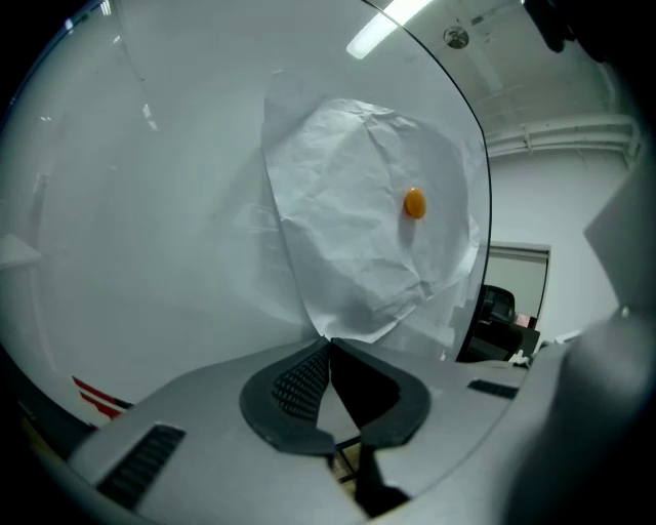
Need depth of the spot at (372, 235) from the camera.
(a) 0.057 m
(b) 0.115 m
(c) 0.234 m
(b)
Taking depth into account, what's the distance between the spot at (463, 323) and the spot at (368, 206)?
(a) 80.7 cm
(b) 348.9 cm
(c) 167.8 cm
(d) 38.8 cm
(d)
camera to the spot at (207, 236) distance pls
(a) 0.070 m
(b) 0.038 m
(a)
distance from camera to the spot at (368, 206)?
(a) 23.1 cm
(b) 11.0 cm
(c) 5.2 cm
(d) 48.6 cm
(b)
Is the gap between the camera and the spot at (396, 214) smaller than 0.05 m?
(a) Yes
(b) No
(b)
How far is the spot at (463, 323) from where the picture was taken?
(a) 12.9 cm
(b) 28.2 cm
(b)
